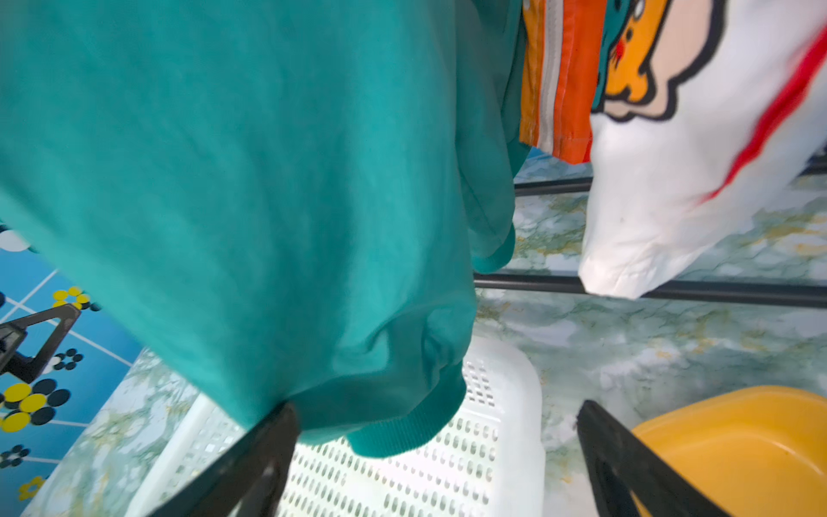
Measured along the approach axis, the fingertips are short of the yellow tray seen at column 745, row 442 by 79mm.
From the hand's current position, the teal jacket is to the left.
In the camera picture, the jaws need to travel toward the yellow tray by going down.
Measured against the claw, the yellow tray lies right.
